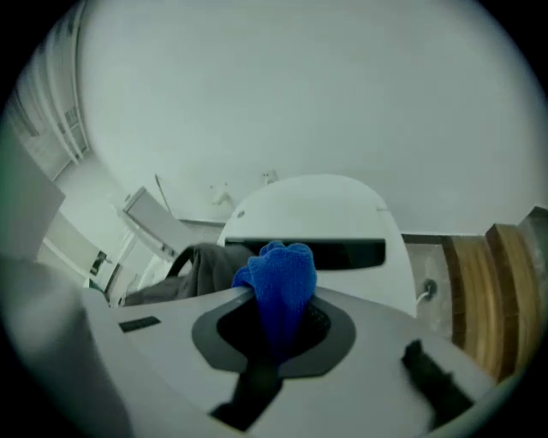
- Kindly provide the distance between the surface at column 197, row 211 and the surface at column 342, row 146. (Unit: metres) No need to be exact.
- 1.18m
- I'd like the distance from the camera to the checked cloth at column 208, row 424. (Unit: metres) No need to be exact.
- can't see any checked cloth
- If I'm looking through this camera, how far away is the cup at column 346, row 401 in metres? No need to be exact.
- not in view
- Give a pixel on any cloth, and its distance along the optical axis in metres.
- column 278, row 287, 0.07m
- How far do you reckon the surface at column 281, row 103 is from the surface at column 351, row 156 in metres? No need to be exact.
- 0.26m
